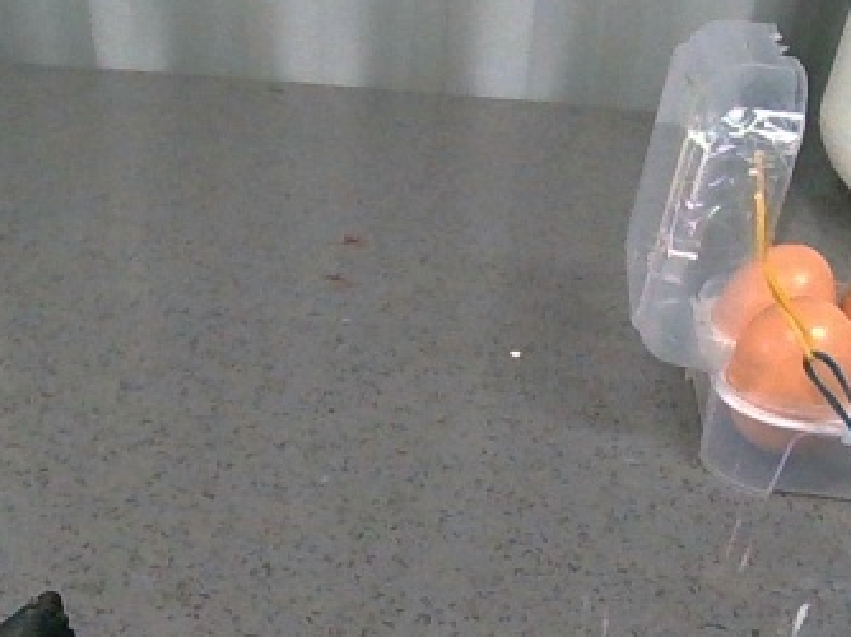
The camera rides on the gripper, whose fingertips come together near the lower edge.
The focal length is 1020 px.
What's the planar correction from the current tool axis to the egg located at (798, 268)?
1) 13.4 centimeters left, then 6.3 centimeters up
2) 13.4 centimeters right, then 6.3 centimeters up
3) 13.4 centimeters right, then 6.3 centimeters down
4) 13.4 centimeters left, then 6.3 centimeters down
3
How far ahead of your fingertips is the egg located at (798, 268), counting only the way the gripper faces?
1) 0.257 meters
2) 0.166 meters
1
